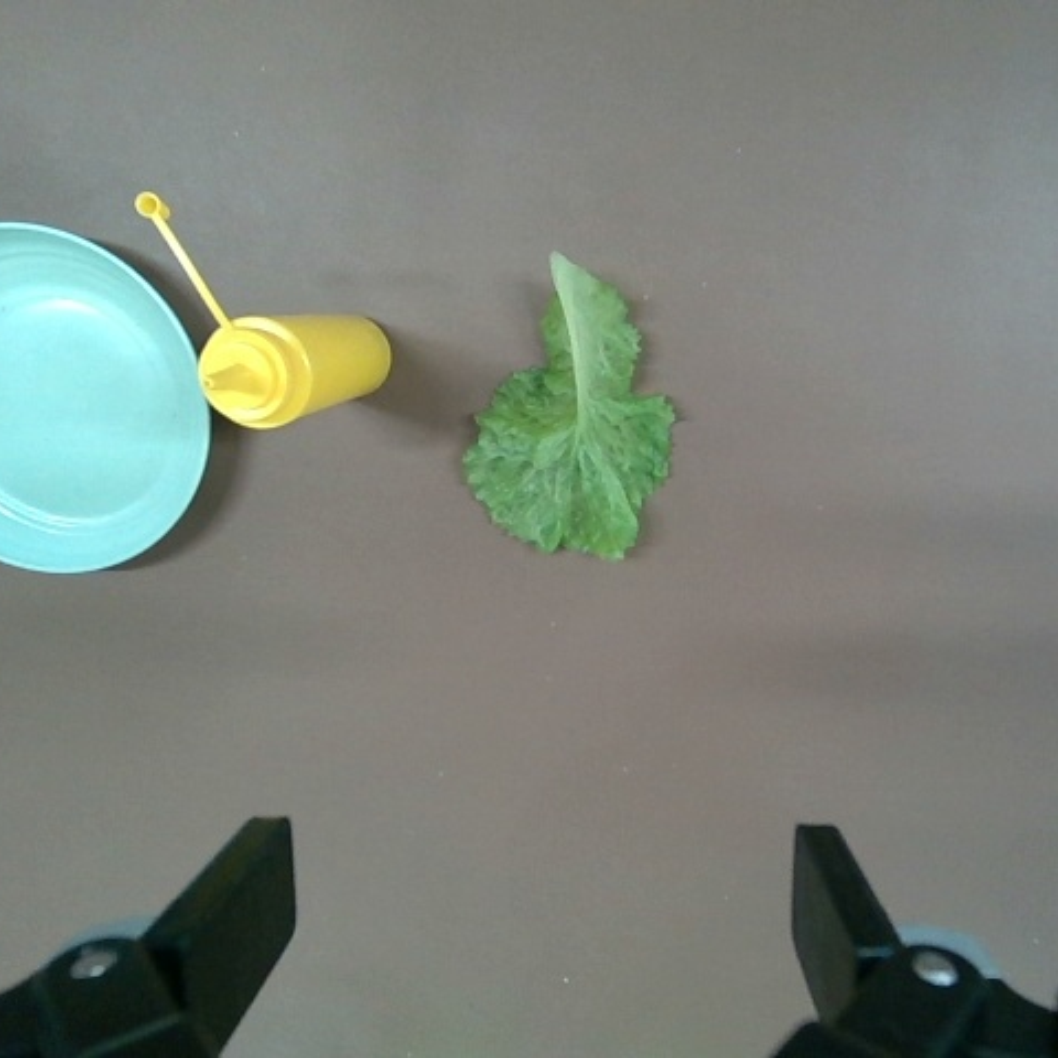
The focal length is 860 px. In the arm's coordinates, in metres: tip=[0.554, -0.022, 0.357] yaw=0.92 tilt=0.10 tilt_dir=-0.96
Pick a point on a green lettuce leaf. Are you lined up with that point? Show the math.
Green lettuce leaf: at (565, 463)
Going straight down, the gripper lands at: (601, 510)
Error right in the picture ≈ -0.020 m
Error up in the picture ≈ 0.028 m
Picture right, in the arm's axes = (cos(yaw), sin(yaw)) = (cos(0.92), sin(0.92)) = (0.606, 0.796)
Picture up, in the arm's axes = (-sin(yaw), cos(yaw)) = (-0.796, 0.606)
Move = error right × picture right + error up × picture up = -0.020 × (0.606, 0.796) + 0.028 × (-0.796, 0.606) = (-0.034, 0.001) m
New position = tip + move = (0.554, -0.022) + (-0.034, 0.001) = (0.520, -0.021) m
Distance to move = √((-0.034)² + 0.001²) = 0.034 m
Lined up (within 0.02 m)? 0.034 ≥ 0.02, so no
